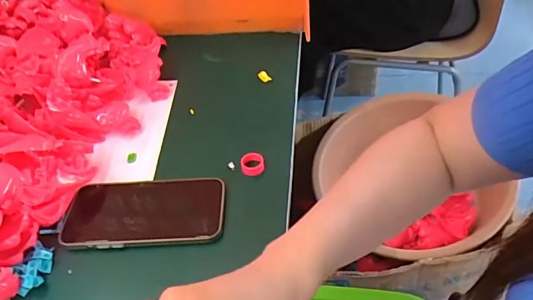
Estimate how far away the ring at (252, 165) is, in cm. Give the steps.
Edge pixels: (240, 164), (265, 164)
Real span across the line of sight ~ 2.8 cm
Apparent span = 265 - 240 = 25 px
Focal length ~ 430 px
Depth = focal length * real span / apparent span = 430 * 2.8 / 25 = 48.2 cm
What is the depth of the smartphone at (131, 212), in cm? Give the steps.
Edge pixels: (63, 218), (224, 209)
Real span across the line of sight ~ 16.4 cm
Apparent span = sqrt((224 - 63)**2 + (218 - 209)**2) = 161 px
Depth = focal length * real span / apparent span = 430 * 16.4 / 161 = 43.8 cm
